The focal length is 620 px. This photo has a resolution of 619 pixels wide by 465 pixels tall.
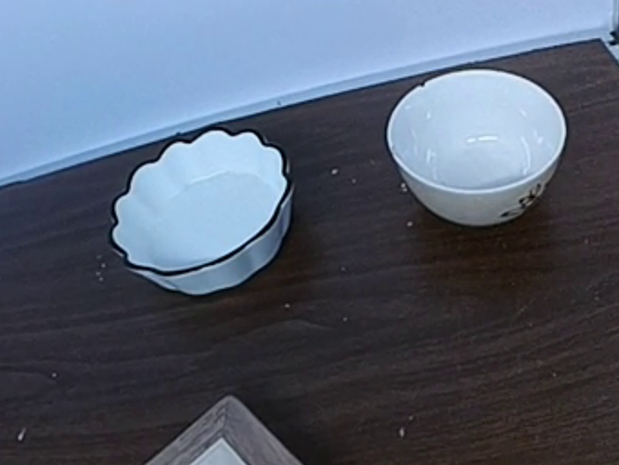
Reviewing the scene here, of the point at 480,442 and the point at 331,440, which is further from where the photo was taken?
the point at 331,440

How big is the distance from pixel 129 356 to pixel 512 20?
44.3 centimetres

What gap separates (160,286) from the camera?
451mm

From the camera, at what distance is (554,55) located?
516 mm

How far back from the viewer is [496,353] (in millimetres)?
354

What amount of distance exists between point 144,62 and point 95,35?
0.053 metres

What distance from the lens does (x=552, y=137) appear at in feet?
1.229

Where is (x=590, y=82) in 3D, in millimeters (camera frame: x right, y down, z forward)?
(242, -127, 481)

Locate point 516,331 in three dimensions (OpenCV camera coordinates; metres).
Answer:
(0.127, 0.059, 0.360)

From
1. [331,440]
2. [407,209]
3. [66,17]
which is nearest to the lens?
[331,440]

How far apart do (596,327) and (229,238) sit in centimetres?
26.4

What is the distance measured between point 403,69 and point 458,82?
0.136m

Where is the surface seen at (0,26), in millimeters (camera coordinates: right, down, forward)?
(-277, -192, 492)

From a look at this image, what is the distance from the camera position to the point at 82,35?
511 millimetres

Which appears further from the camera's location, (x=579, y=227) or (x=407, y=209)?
(x=407, y=209)

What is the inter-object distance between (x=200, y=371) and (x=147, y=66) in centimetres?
29.7

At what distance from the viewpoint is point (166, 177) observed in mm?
482

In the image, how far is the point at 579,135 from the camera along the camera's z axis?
0.448 metres

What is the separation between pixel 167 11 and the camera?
505 mm

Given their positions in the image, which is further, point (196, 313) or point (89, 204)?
point (89, 204)

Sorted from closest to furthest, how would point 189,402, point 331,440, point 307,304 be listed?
point 331,440 < point 189,402 < point 307,304

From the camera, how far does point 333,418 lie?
35.2cm

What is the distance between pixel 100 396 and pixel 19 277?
0.544 ft
